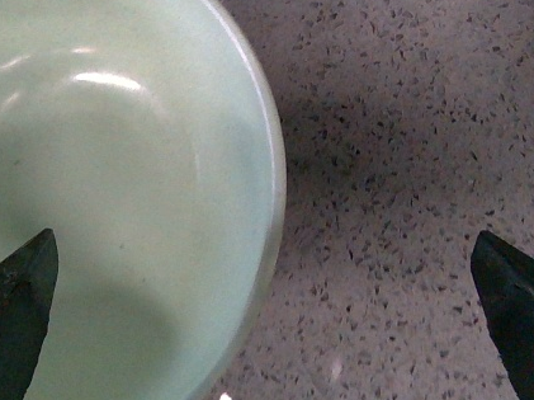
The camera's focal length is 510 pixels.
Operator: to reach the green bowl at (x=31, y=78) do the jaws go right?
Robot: No
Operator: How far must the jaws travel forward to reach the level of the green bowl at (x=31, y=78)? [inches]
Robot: 2.9 inches
